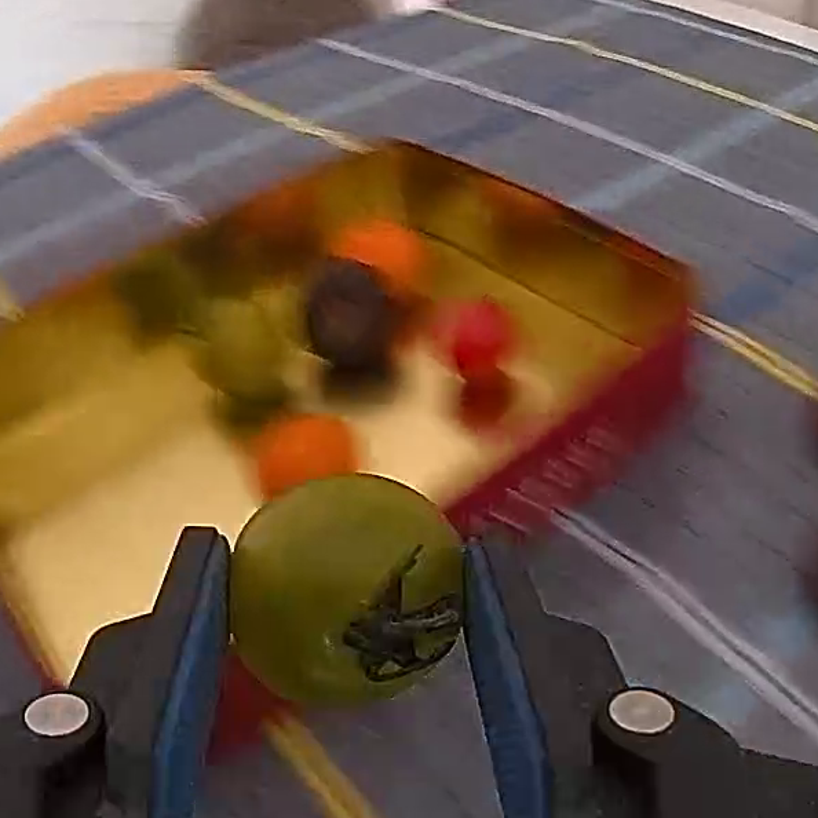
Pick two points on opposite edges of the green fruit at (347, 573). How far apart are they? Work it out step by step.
Physical span ~ 3.3 cm
Endpoints: (347, 475), (347, 703)
Apparent span = 703 - 475 = 228 px
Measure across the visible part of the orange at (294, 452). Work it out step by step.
Physical span ~ 3.2 cm
Endpoints: (254, 465), (354, 434)
Apparent span = sqrt((354 - 254)**2 + (465 - 434)**2) = 105 px
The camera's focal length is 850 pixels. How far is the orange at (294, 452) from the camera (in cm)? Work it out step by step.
Depth = focal length * physical span / apparent span = 850 * 3.2 / 105 = 25.9 cm
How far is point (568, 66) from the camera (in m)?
0.55
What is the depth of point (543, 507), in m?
0.24
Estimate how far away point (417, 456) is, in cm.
28.9
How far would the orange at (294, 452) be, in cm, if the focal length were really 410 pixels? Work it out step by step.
Depth = focal length * physical span / apparent span = 410 * 3.2 / 105 = 12.5 cm
